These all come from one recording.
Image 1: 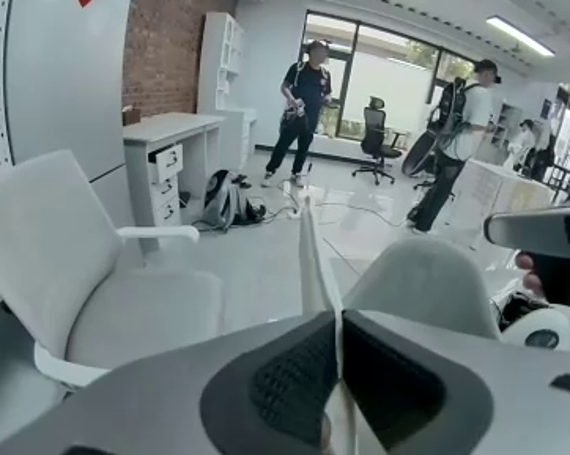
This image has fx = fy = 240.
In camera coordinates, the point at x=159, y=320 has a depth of 0.67 m.
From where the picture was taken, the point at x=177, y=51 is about 1.85 m away.
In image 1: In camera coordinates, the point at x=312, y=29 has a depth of 3.04 m.
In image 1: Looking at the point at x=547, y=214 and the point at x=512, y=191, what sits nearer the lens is the point at x=547, y=214.
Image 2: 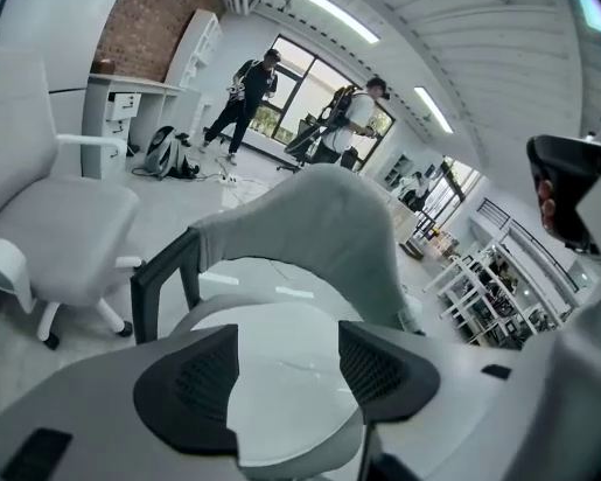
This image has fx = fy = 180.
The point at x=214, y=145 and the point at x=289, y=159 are 1.68 m apart.
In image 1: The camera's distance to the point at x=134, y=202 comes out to 1.33 m.
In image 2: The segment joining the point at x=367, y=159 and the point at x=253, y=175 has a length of 3.31 m.
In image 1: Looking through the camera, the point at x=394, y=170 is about 3.61 m away.
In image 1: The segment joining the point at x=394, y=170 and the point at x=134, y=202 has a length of 3.63 m.
